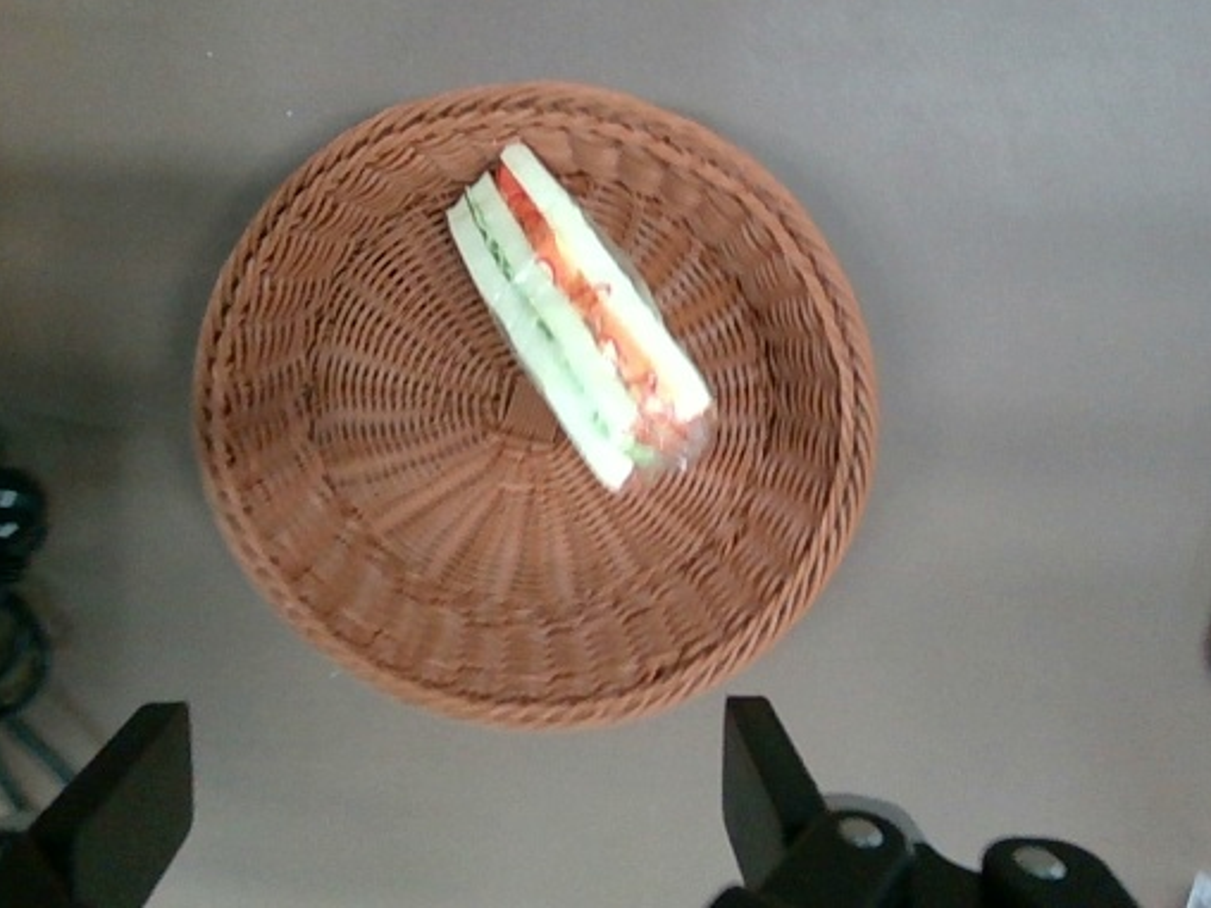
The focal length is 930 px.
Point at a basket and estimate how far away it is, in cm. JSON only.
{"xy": [406, 501], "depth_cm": 45.0}
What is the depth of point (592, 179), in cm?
40.7
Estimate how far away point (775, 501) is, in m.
0.431
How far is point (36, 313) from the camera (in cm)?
44.1
